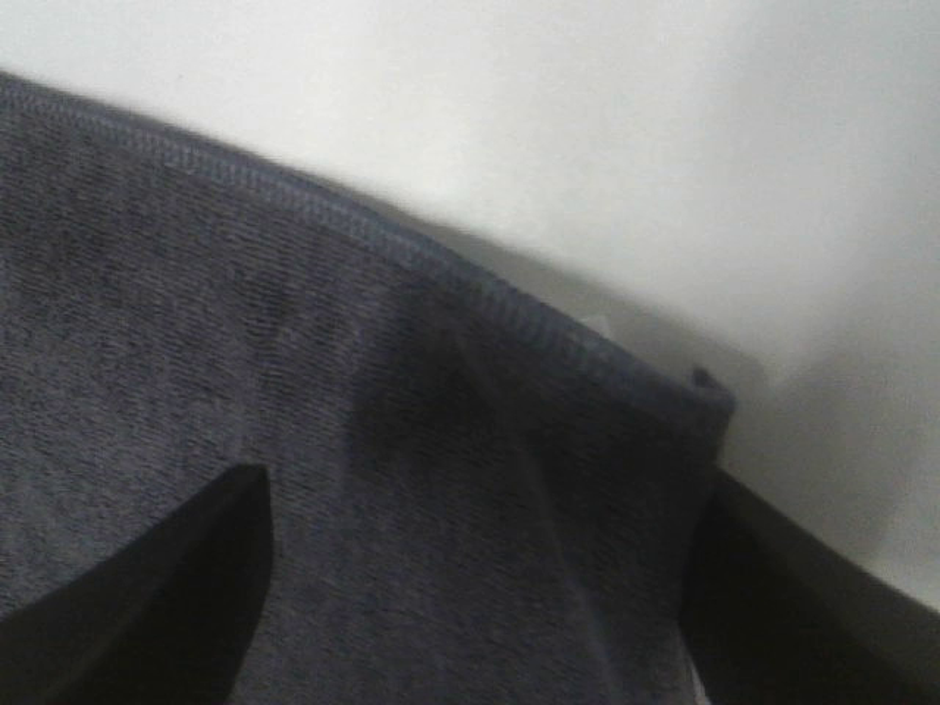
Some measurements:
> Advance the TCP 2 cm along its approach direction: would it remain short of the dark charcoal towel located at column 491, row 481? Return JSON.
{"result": false}
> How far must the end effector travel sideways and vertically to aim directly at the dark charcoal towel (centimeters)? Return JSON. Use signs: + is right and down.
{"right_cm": 0.4, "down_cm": -0.2}
